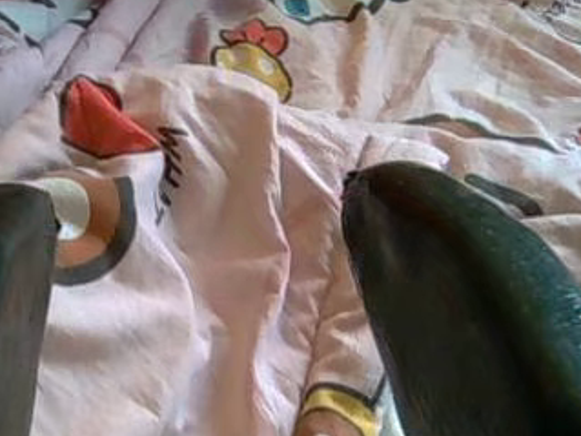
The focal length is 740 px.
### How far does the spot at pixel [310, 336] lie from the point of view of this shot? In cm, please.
About 37.8 cm

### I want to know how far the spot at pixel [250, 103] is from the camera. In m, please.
About 0.422 m

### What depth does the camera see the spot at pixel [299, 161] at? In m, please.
About 0.408 m

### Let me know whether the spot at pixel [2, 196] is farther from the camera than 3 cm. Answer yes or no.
Yes

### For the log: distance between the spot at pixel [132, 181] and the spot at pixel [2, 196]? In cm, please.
About 29.1 cm

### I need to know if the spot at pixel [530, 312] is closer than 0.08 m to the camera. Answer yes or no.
Yes

